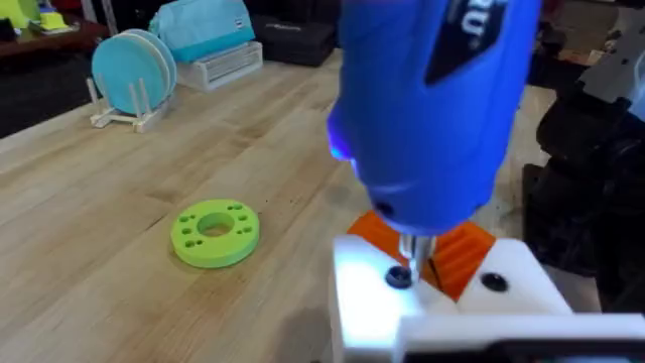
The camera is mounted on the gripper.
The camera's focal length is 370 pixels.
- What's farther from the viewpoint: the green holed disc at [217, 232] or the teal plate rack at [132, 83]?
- The teal plate rack, it's more distant.
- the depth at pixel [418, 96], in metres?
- I'd estimate 0.073 m.
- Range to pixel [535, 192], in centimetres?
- Somewhere near 44.4 cm.
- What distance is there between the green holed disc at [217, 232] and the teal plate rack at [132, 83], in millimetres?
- 332 mm or so.
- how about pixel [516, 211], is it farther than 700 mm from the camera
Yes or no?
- No
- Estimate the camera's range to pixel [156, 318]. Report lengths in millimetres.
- Looks like 320 mm.
